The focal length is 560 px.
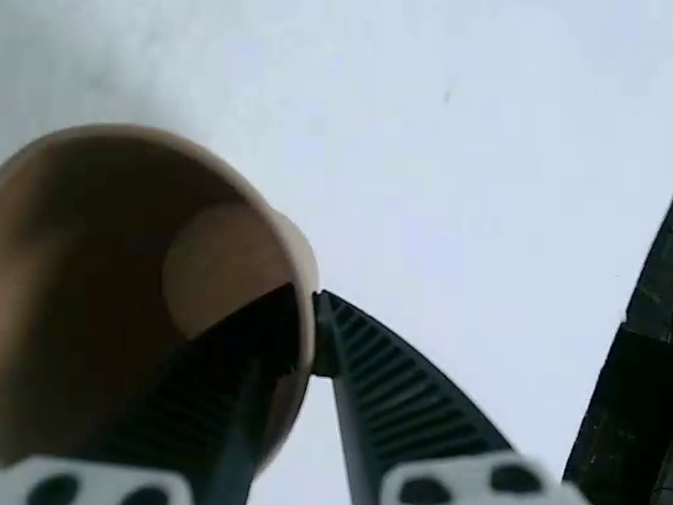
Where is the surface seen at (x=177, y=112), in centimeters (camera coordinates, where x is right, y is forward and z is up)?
(-5.8, 20.1, 5.1)

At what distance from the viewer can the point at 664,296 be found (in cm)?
162.4

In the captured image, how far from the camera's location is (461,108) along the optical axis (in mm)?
276

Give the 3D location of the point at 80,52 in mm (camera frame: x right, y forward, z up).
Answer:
(-83, 180, 65)

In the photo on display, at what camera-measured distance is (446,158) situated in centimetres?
27.7

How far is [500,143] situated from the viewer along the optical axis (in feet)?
0.970

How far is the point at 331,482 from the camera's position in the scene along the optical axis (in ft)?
0.903

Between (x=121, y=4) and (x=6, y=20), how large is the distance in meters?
0.035

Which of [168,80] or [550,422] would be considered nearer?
[168,80]

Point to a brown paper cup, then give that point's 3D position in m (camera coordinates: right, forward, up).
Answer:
[78,287], at (-0.072, 0.157, -0.010)

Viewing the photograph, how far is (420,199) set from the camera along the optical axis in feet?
0.896

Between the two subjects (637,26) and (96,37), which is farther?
(637,26)

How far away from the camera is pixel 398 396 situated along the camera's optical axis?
0.320 ft

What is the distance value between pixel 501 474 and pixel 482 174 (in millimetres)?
231

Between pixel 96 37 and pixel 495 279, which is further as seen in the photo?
pixel 495 279

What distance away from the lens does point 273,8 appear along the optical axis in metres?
0.212

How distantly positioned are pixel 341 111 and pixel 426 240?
0.267 ft

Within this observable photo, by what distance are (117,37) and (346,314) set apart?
0.130 meters
